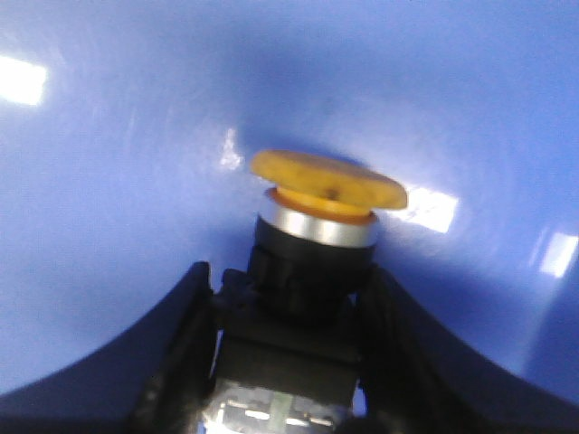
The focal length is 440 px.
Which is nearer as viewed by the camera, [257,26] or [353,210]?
[353,210]

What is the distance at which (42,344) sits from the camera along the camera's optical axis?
0.510 feet

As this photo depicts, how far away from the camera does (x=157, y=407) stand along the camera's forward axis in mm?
68

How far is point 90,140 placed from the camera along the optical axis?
0.474ft

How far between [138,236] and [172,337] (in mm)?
73

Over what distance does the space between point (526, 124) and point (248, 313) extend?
106mm

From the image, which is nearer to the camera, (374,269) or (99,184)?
(374,269)

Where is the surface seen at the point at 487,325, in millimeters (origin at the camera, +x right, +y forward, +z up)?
(66, 150, -43)

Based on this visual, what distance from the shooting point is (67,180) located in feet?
0.48

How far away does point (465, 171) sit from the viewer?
0.479 ft

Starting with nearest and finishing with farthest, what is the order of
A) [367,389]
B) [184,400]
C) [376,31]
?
[184,400], [367,389], [376,31]

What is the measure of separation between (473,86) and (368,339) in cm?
8.6

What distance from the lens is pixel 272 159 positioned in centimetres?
11.2

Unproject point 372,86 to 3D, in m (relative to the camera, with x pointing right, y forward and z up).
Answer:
(0.027, 0.144, 0.036)

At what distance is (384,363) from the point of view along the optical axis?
0.336 feet

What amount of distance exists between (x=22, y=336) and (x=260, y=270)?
0.329 ft

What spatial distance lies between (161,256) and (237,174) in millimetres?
38

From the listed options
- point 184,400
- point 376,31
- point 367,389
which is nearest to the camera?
point 184,400

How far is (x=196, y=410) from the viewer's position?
10.0 cm

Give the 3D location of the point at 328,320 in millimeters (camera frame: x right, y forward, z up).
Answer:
(10, 111, -31)

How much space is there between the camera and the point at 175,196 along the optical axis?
0.15 m

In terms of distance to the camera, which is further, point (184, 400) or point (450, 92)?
point (450, 92)

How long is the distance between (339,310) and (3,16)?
0.14 m
